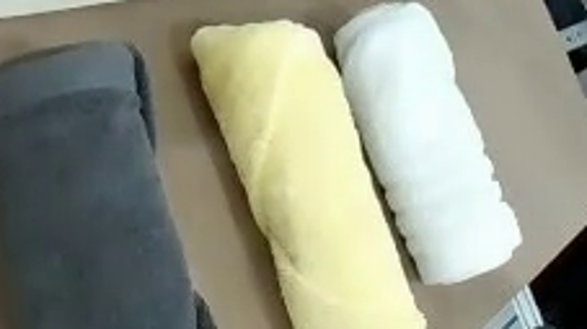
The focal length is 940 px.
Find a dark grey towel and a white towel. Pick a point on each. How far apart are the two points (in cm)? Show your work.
Dark grey towel: at (99, 299), depth ~ 38.5 cm
White towel: at (415, 123), depth ~ 66.3 cm
Gap in the image plane ~ 18.3 cm
Depth gap = 66.3 - 38.5 = 27.8 cm
Straight-line distance = sqrt(gap in the image plane**2 + depth gap**2) = sqrt(18.3**2 + 27.8**2) = 33.3 cm
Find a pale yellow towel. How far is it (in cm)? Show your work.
Location: (272, 84)
Opposite edges: (255, 210), (366, 169)
Apparent span = sqrt((366 - 255)**2 + (210 - 169)**2) = 118 px
True span ~ 7.1 cm
Depth = focal length * true span / apparent span = 940 * 7.1 / 118 = 56.6 cm
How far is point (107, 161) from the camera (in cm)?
40.5
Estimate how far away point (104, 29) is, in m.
0.537
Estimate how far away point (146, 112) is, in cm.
45.2
